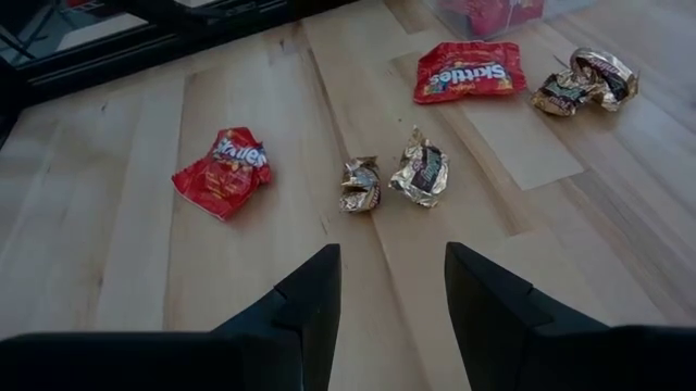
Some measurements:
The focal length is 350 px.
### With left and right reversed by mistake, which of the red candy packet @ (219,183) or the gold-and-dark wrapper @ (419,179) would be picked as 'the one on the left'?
The gold-and-dark wrapper

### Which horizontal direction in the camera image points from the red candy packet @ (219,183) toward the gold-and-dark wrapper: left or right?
Right

